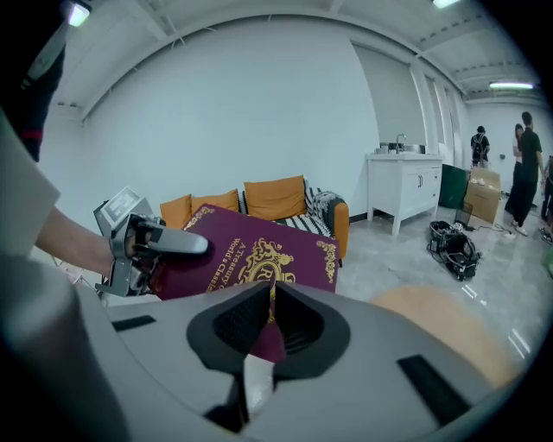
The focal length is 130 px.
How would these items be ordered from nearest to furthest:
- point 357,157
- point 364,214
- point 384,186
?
point 384,186
point 357,157
point 364,214

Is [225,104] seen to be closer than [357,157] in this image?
Yes

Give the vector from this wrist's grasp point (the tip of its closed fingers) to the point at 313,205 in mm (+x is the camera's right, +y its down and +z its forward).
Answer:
(313, -162, 884)

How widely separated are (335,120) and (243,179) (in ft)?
3.776

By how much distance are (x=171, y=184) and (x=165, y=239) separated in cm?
154.3

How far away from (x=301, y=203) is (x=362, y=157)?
959mm

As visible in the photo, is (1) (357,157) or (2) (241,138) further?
(1) (357,157)

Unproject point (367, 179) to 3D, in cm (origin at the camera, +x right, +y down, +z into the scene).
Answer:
(110.9, -48.4, 131.1)

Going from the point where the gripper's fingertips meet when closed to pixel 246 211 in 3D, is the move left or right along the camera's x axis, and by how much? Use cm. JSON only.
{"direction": "left", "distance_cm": 26.1}

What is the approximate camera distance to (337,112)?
41.29 inches

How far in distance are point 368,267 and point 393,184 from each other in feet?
2.745

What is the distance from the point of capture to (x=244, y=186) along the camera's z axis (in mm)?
1153

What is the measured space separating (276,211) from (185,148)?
3.800 ft

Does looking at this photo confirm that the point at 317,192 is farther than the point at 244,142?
No

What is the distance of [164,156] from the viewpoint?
3.605 ft

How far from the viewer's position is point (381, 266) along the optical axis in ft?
2.688

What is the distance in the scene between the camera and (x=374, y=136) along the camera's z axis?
1139 mm

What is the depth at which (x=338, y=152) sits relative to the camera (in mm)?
1205

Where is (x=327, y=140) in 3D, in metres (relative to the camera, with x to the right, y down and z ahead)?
(0.552, -0.819, 1.158)

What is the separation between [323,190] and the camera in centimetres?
134.4

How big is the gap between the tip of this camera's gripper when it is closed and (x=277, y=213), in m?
0.996

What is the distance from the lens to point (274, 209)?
110.0 centimetres

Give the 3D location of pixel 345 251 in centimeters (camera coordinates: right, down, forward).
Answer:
(49.0, 22.0, 81.8)

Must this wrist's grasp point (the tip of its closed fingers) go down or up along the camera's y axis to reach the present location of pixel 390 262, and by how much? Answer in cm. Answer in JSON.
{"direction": "down", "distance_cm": 29.2}

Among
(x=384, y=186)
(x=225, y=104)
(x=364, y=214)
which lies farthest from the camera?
(x=364, y=214)

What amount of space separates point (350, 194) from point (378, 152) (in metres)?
0.570

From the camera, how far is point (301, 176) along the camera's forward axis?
1140 mm
